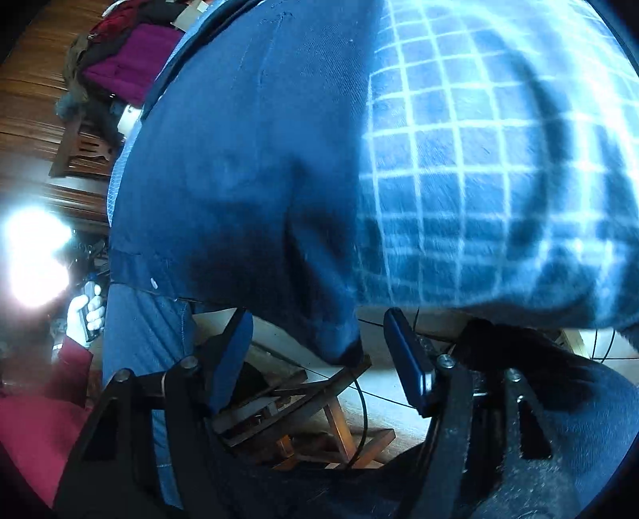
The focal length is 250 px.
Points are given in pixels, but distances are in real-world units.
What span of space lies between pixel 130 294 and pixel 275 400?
431mm

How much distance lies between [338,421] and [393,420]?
0.14 metres

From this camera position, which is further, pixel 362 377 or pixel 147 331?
pixel 362 377

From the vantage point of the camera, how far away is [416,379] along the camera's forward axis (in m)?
0.07

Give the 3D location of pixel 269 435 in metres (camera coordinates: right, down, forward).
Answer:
(-0.069, 0.270, 0.286)

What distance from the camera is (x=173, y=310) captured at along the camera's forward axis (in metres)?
0.31

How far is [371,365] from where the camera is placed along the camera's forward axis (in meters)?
0.53

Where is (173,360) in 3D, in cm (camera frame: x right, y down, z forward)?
(-19.7, 14.9, 27.3)

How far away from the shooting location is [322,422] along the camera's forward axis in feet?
2.03

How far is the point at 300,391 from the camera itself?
0.49 meters

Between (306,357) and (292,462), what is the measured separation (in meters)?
0.32

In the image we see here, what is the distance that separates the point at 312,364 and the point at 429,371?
2.183 ft

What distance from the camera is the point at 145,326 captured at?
0.901 ft

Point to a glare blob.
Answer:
(34, 256)

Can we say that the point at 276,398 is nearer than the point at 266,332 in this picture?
Yes

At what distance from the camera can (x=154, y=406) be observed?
5.8 centimetres

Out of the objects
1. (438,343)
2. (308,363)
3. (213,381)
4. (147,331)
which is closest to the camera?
(213,381)

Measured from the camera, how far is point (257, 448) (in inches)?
10.17
